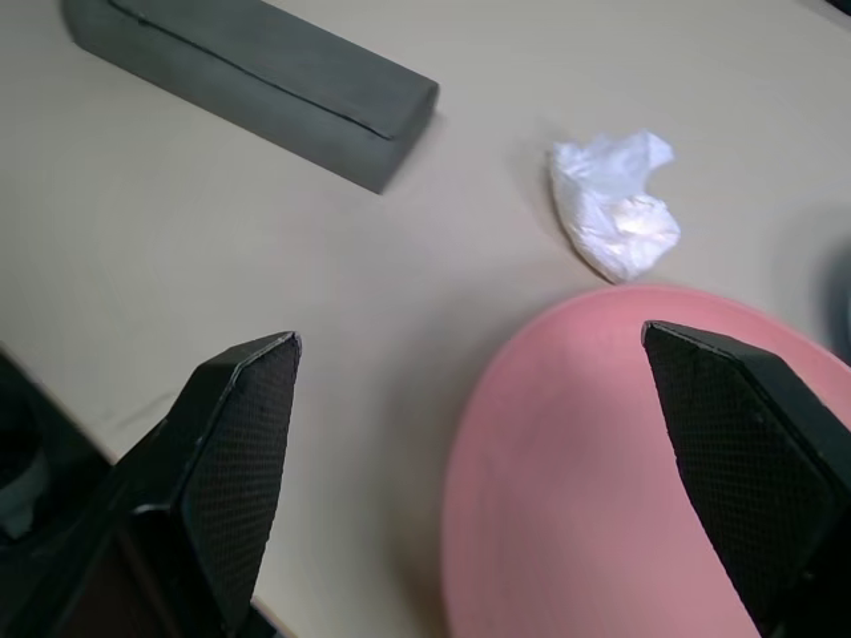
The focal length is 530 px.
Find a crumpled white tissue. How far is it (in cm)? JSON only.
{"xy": [613, 202], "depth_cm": 22.9}
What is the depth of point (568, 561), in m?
0.164
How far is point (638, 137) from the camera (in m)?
0.235
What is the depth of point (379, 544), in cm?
15.8
